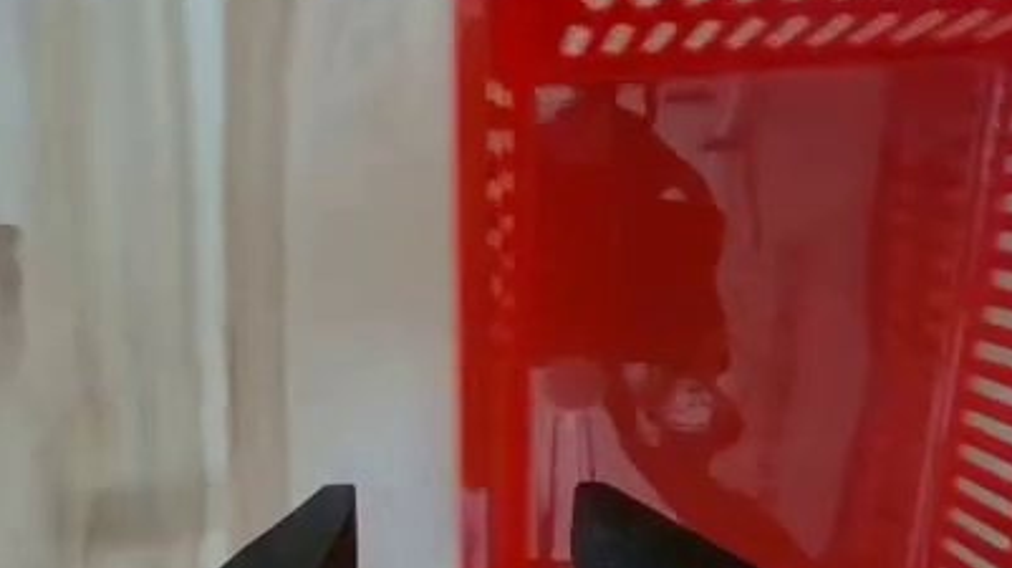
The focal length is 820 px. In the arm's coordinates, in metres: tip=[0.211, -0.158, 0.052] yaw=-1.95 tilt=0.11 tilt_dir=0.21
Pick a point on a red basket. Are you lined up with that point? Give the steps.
Red basket: pixel (829, 190)
Going straight down, the gripper lands at: (467, 387)
Gap right in the image: about 0.072 m
Gap up in the image: about 0.042 m
Image right, in the arm's axes = (cos(yaw), sin(yaw)) = (cos(-1.95), sin(-1.95)) = (-0.370, -0.929)
Image up, in the arm's axes = (-sin(yaw), cos(yaw)) = (0.929, -0.370)
Move = gap right * image right + gap up * image up = 0.072 * (-0.370, -0.929) + 0.042 * (0.929, -0.370) = (0.012, -0.082) m
Goal = tip + move = (0.211, -0.158) + (0.012, -0.082) = (0.223, -0.240) m
Distance to move = sqrt(0.012^2 + (-0.082)^2) = 0.083 m
Lined up (within 0.02 m)? 0.083 >= 0.02, so no
